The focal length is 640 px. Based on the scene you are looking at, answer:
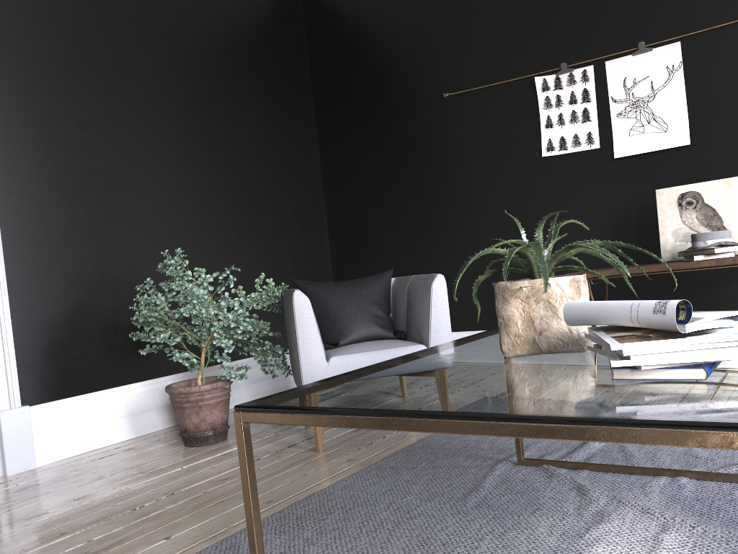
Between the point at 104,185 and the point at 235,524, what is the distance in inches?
99.8

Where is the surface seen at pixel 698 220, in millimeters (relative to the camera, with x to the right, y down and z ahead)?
(1913, -403, 3716)

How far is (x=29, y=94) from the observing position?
143 inches

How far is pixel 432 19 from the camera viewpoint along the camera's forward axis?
495cm

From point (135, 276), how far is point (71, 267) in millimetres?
421

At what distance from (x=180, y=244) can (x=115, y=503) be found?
2.12 metres

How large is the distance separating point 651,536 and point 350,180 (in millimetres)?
4187

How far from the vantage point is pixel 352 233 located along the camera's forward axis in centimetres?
555

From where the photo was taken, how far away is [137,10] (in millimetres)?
4263

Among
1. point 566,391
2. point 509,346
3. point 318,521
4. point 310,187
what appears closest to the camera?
point 566,391

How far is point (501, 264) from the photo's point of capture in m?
4.77

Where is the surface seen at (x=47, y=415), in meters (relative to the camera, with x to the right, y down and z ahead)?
(-1.78, 0.69, 3.54)

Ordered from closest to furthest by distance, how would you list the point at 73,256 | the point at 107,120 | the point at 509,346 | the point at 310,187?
1. the point at 509,346
2. the point at 73,256
3. the point at 107,120
4. the point at 310,187

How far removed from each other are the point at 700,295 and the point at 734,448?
3.57 meters

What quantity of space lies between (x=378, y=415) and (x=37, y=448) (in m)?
3.00

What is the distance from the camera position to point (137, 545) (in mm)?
2157

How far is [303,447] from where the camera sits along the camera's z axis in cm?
324

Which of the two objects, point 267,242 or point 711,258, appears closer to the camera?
point 711,258

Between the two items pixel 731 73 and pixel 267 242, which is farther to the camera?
pixel 267 242

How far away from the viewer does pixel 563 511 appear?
6.64 feet

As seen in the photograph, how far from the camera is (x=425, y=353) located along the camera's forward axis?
1928mm

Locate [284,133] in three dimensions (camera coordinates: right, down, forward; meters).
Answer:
(-0.71, -1.31, 5.34)

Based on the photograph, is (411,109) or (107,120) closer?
(107,120)
